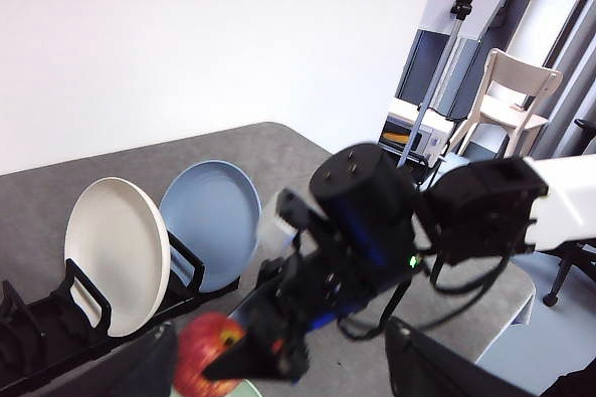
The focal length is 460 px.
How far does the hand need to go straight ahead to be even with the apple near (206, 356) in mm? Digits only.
208
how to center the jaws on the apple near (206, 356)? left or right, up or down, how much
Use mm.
63 to the left, 151 down
